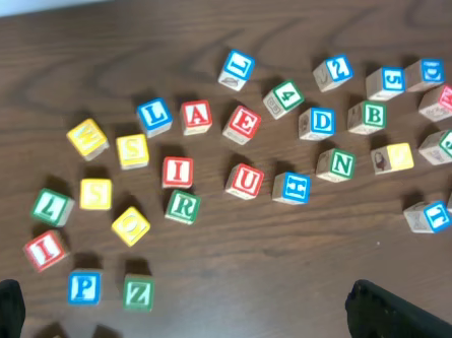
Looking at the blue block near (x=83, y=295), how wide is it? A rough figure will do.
My estimate is 31 mm.
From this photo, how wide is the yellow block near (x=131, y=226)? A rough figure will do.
It measures about 30 mm.
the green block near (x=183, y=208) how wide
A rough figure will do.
I'd estimate 32 mm.
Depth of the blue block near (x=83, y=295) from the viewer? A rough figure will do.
Roughly 325 mm from the viewpoint.
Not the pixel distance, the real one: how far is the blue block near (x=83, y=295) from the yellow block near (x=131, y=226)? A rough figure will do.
I get 82 mm.
